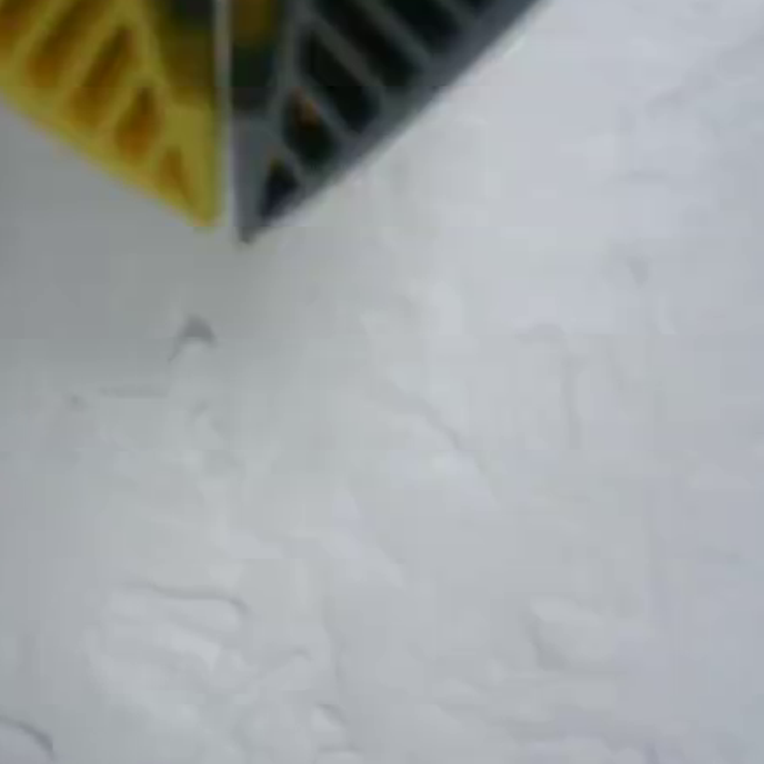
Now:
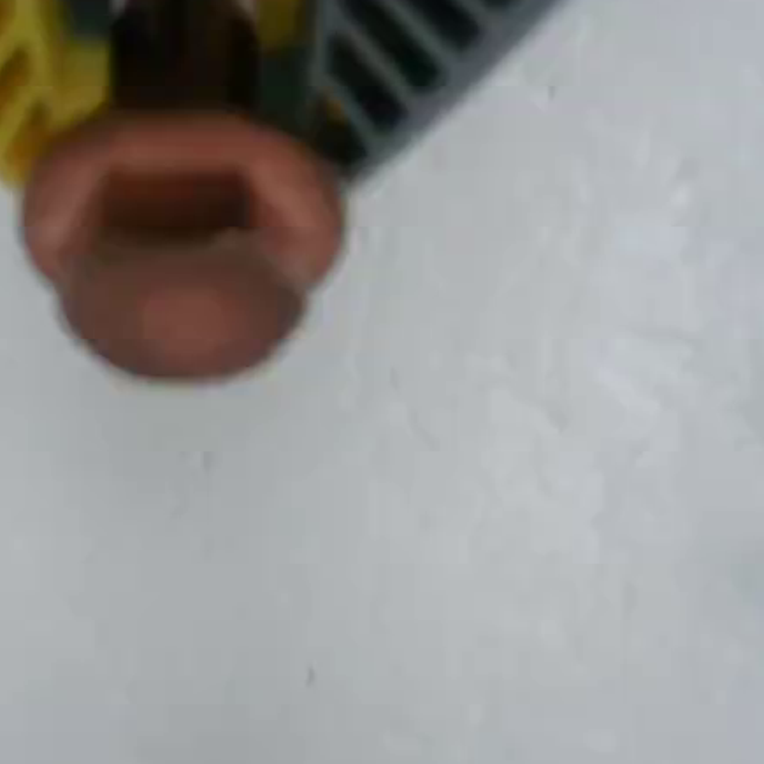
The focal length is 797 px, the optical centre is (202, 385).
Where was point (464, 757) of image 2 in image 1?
out of view
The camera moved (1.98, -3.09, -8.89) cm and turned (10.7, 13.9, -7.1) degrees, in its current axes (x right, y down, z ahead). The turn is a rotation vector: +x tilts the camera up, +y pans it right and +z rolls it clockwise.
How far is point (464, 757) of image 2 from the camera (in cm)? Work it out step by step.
Same point in image 1: out of view, so can't triangulate
Depth by eye ≈ 25.6 cm
